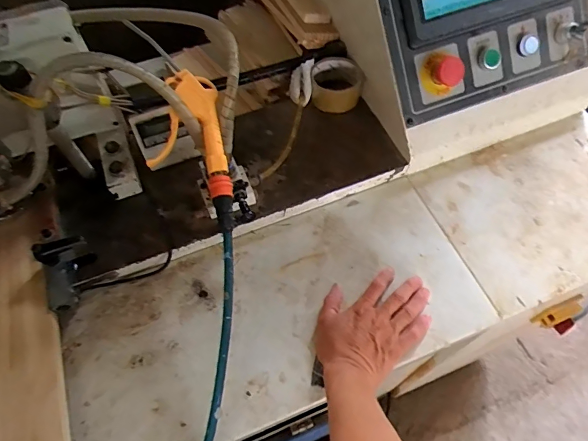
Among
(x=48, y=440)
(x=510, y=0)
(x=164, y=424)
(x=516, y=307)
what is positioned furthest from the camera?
(x=510, y=0)

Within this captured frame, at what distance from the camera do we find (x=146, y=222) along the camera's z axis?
1.851 ft

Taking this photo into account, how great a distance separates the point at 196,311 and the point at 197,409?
11.7cm

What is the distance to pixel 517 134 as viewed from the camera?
2.159ft

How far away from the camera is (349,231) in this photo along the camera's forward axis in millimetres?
586

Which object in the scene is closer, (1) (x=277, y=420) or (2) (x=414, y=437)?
(1) (x=277, y=420)

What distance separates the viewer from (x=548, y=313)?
25.43 inches

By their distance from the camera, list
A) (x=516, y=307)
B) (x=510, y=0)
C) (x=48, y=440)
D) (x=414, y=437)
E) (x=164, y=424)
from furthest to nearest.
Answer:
1. (x=414, y=437)
2. (x=510, y=0)
3. (x=516, y=307)
4. (x=164, y=424)
5. (x=48, y=440)

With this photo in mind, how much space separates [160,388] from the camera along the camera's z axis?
48.1 cm

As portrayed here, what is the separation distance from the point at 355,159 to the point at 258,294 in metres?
0.24

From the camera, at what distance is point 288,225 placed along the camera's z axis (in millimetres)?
587

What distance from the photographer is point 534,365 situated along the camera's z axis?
1.19m

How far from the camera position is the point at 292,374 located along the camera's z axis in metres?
0.49

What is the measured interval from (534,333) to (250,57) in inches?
43.65

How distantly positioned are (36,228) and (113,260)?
0.341 feet

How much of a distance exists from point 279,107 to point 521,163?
15.32 inches

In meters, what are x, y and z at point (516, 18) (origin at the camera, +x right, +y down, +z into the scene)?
(0.320, -0.290, 0.588)

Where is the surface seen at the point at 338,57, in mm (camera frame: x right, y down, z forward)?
(72, -266, 667)

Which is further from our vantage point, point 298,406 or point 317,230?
point 317,230

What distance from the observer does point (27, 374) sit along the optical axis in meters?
0.44

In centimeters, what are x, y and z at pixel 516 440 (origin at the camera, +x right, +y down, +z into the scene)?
(61.4, 60.7, 113.0)

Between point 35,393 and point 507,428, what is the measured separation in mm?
1192

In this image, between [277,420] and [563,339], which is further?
[563,339]
